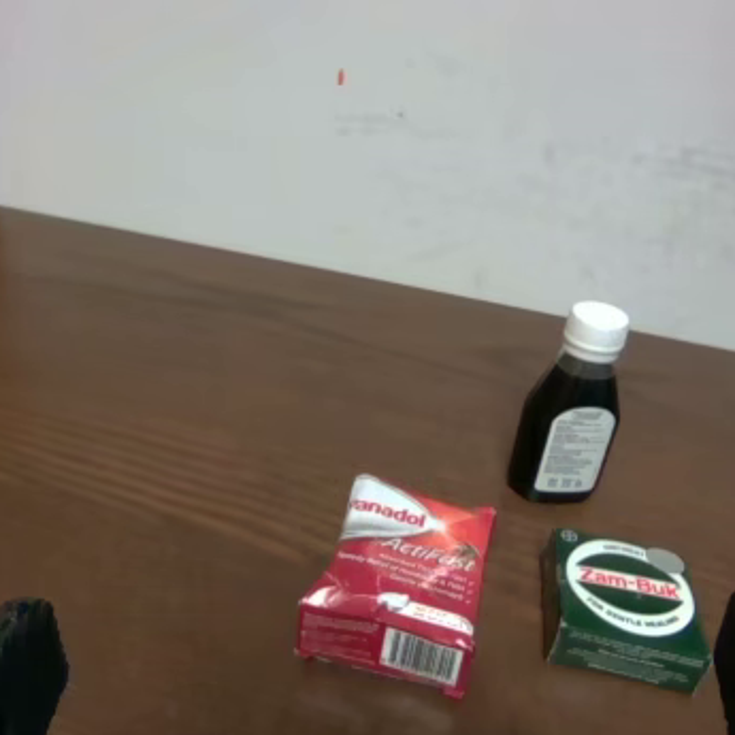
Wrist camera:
### Which side should I shove the white cap near (597, 329) from, left or right, so it slides out of the frame across the more distant side edge?
right

### After a 90-degree clockwise rotation of the image, is the red Panadol packet near (397, 586) positioned above or below the white cap near (597, 329)?
above

